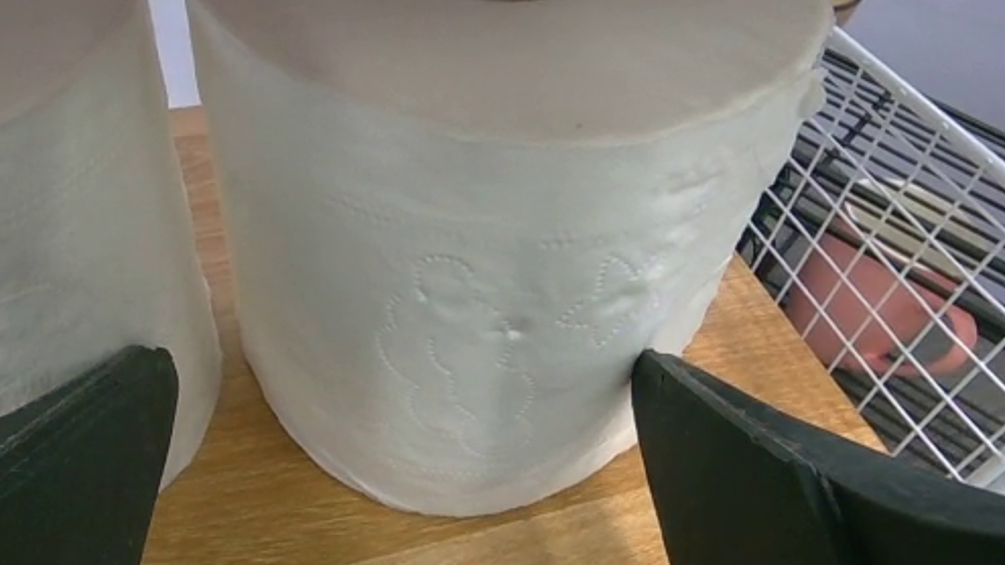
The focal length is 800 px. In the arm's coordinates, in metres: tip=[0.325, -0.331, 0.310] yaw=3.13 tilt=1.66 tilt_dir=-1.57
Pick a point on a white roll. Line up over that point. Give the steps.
White roll: at (510, 84)
Spot straight below the gripper: (402, 374)
Gap right in the image ≈ 0.009 m
Gap up in the image ≈ -0.002 m
Image right, in the arm's axes = (cos(yaw), sin(yaw)) = (cos(3.13), sin(3.13)) = (-1.000, 0.012)
Image up, in the arm's axes = (-sin(yaw), cos(yaw)) = (-0.012, -1.000)
Move = gap right × image right + gap up × image up = 0.009 × (-1.000, 0.012) + (-0.002) × (-0.012, -1.000) = (-0.009, 0.002) m
New position = tip + move = (0.325, -0.331) + (-0.009, 0.002) = (0.316, -0.329) m
Distance to move = √((-0.009)² + 0.002²) = 0.009 m
Lined up already (within 0.02 m)? 0.009 < 0.02, so yes
